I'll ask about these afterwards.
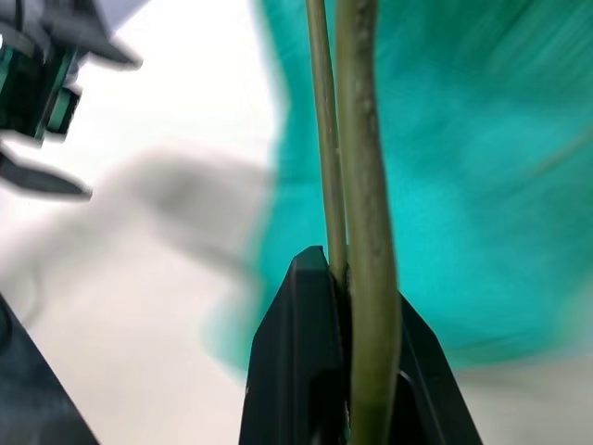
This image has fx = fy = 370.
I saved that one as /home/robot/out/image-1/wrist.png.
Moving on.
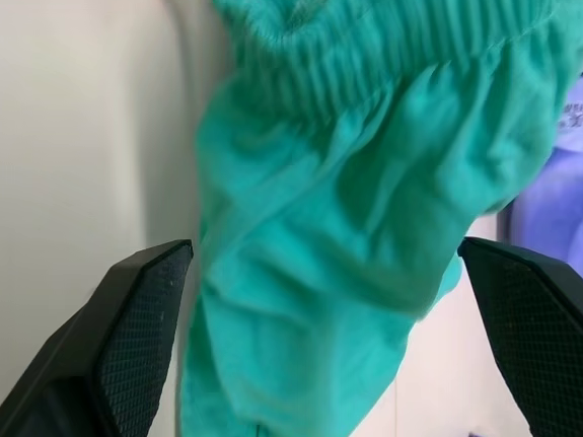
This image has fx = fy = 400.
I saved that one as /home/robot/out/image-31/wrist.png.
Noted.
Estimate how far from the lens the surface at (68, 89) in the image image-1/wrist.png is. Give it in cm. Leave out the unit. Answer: 23.6
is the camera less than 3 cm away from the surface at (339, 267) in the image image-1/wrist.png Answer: No.
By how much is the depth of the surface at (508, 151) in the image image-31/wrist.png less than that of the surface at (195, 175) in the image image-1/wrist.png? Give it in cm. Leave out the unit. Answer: 23.3
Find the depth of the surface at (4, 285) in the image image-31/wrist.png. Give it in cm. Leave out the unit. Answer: 11.3
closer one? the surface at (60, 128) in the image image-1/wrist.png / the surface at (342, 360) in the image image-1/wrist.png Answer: surface at (342, 360) in the image image-1/wrist.png
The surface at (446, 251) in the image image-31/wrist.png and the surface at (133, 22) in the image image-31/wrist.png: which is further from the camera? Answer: surface at (133, 22) in the image image-31/wrist.png
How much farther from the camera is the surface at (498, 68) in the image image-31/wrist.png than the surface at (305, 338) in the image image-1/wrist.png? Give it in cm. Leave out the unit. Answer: 2.7
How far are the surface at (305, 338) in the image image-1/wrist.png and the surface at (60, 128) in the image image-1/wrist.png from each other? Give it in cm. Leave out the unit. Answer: 25.2
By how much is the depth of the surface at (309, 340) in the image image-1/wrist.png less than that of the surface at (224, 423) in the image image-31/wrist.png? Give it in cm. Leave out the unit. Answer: 10.5
